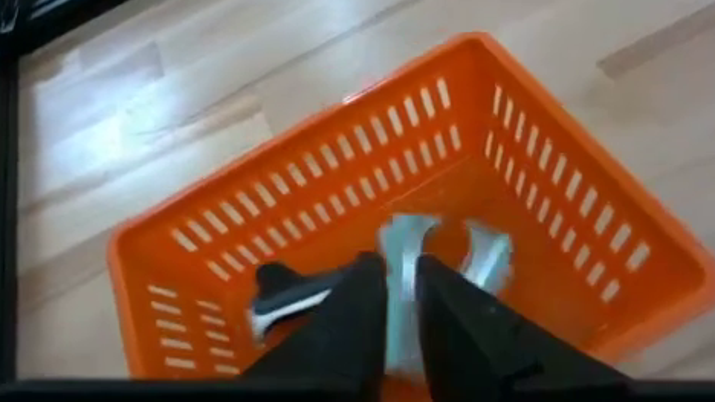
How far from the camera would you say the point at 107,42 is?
36.7 cm

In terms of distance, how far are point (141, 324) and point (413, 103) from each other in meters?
0.13

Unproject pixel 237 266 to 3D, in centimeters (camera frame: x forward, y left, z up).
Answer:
(22.6, 5.5, -3.0)

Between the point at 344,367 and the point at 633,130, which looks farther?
the point at 633,130

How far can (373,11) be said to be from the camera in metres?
0.32

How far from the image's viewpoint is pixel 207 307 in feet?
0.71

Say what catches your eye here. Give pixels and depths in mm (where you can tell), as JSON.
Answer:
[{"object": "pale grey stapler remover", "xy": [399, 249]}, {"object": "basket", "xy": [472, 156], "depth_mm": 231}]

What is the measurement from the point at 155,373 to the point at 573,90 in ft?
0.76

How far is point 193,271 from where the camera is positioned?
21.5cm

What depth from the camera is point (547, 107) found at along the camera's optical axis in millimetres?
162

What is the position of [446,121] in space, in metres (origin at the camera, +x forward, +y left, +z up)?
(0.212, -0.038, 0.034)

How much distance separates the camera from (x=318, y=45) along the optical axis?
31.5 cm

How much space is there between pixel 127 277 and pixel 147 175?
13.6cm

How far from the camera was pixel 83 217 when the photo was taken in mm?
297

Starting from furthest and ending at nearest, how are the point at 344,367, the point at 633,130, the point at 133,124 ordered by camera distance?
the point at 133,124
the point at 633,130
the point at 344,367

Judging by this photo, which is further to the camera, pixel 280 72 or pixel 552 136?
pixel 280 72

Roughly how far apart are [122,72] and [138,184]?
0.10m

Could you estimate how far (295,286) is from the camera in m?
0.21
